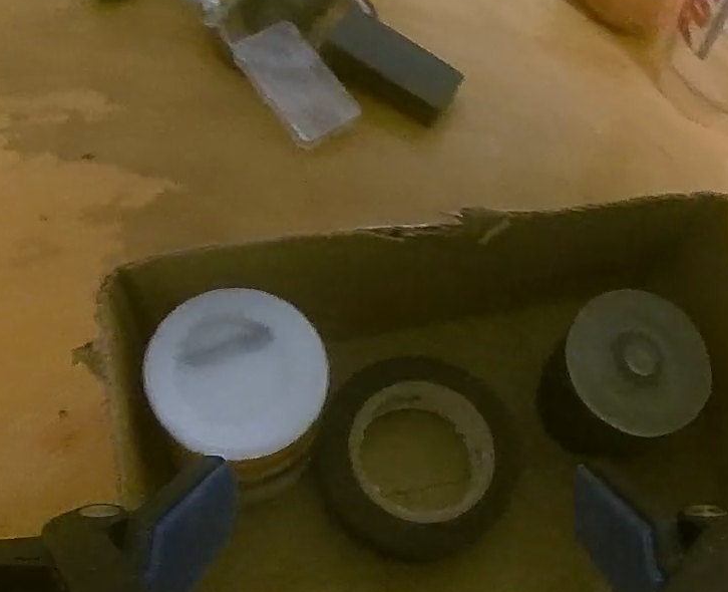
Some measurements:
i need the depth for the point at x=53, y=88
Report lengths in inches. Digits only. 13.7
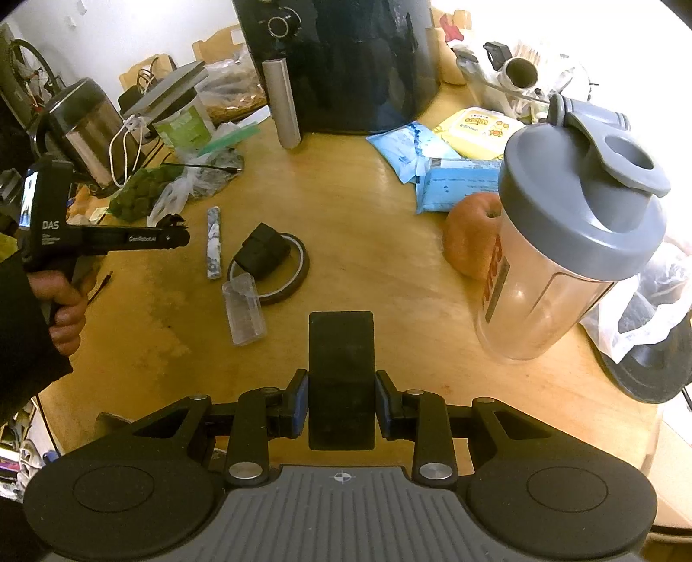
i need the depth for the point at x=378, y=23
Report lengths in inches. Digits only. 10.8
